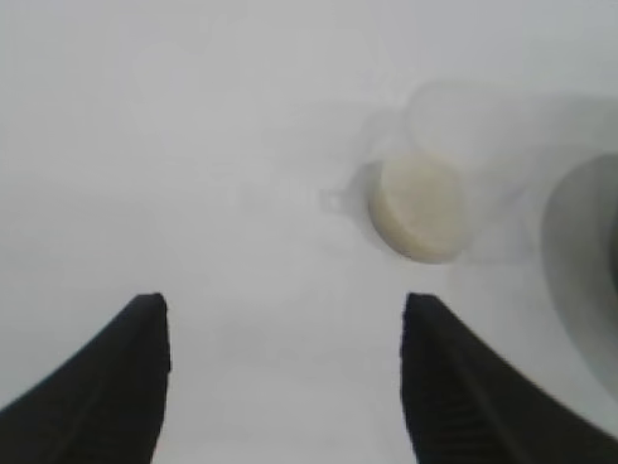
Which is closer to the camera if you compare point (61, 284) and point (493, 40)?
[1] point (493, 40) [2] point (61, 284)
2

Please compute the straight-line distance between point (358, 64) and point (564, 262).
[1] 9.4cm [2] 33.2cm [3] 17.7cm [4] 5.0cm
3

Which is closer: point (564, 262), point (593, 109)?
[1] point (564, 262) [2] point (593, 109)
1

